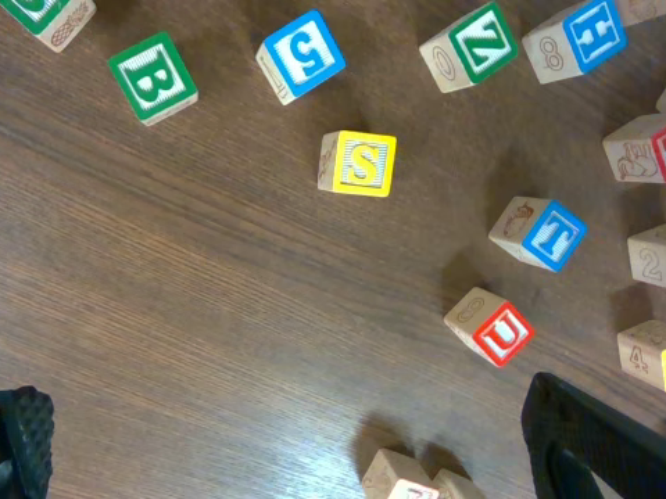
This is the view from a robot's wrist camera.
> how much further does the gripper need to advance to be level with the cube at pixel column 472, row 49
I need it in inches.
6.8 in
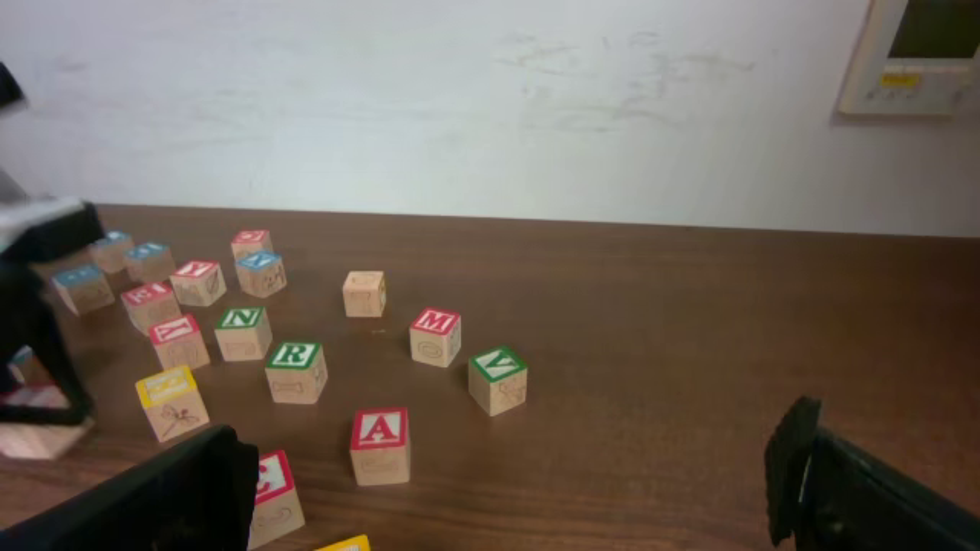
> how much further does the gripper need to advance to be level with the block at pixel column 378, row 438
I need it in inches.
5.6 in
